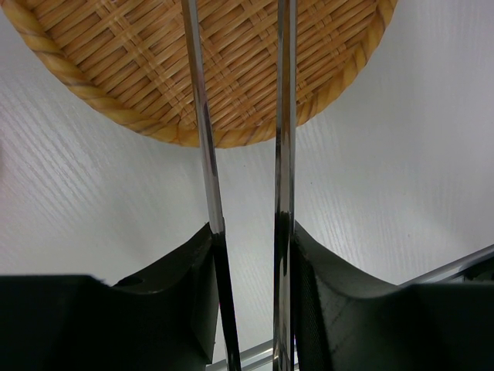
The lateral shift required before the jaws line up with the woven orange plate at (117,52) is 6 centimetres to the left.
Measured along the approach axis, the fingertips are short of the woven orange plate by 5 centimetres.
